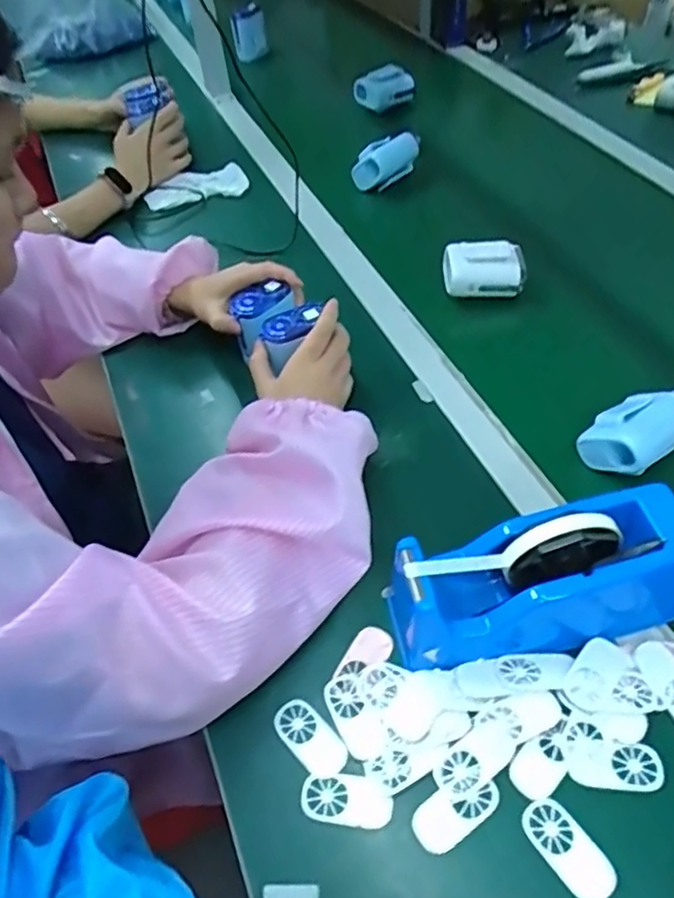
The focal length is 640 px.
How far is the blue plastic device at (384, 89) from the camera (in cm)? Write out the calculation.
Edge pixels: (355, 101), (412, 77)
Physical size ≈ 9.7 cm
Size in the image = sqrt((412 - 355)^2 + (101 - 77)^2) = 62 px
Distance from the camera = focal length * physical size / size in the image = 640 * 9.7 / 62 = 100.1 cm
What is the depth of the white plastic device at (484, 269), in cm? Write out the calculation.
Edge pixels: (442, 268), (526, 268)
Physical size ≈ 9.3 cm
Size in the image = 526 - 442 = 84 px
Distance from the camera = focal length * physical size / size in the image = 640 * 9.3 / 84 = 70.9 cm
